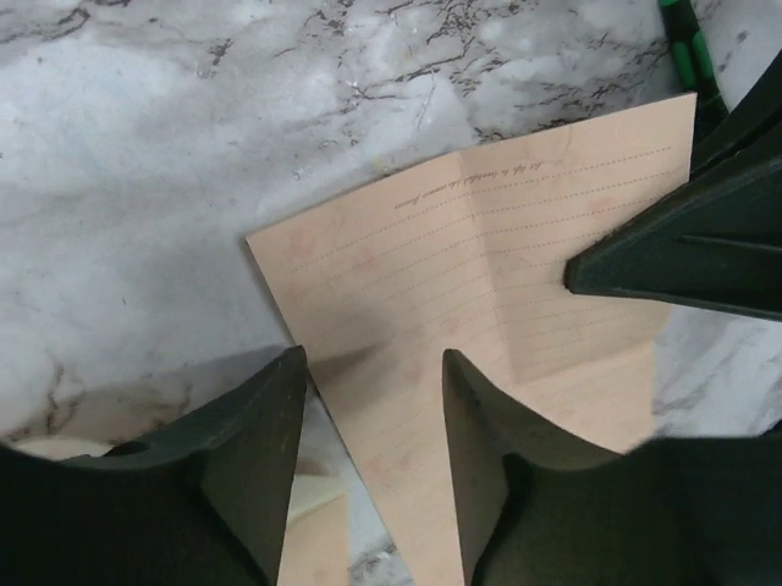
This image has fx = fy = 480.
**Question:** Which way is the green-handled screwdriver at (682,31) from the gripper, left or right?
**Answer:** right

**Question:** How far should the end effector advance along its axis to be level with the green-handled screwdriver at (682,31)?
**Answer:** 136 millimeters

